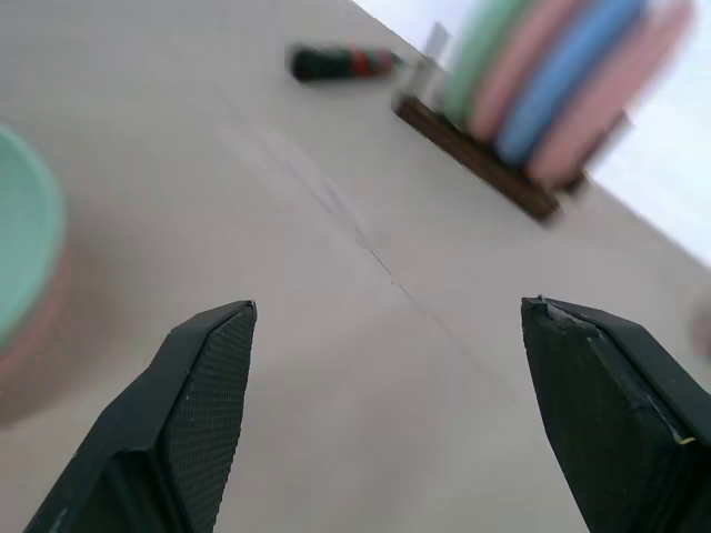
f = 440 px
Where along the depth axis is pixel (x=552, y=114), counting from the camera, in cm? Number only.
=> 37.2
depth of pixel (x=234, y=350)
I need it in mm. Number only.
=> 88
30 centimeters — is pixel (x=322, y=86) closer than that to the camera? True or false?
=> False
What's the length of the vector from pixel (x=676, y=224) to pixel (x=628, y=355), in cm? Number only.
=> 54.5
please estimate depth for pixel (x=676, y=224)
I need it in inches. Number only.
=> 19.6
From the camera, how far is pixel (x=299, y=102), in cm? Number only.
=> 42.0
